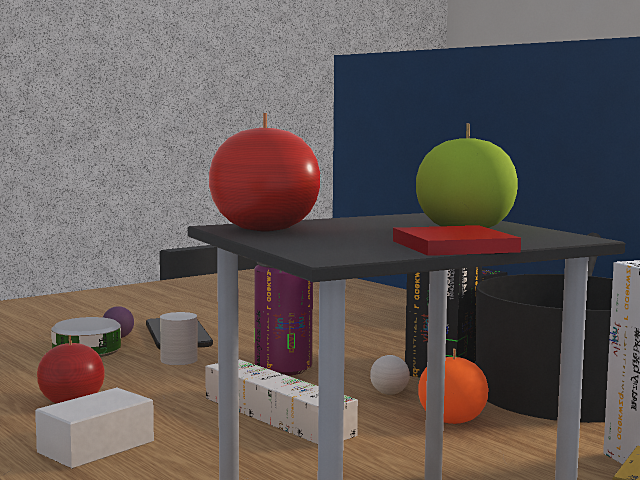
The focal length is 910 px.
The jar at (282, 321) appears at a camera distance of 105 centimeters.
The distance between the camera and the cylinder at (178, 338) comes out to 110 centimeters.
Relative to the camera, the ball at (389, 374) sits at a depth of 97 centimeters.
Seen from the camera, the block at (94, 427) lies at a depth of 80 centimeters.
Along the camera's viewing axis, the point at (230, 448) is 67 centimeters out.
Comparing the point at (468, 297) and the point at (205, 269), the smaller distance from the camera belongs to the point at (468, 297).
The camera is separated from the point at (40, 429) by 81 centimeters.
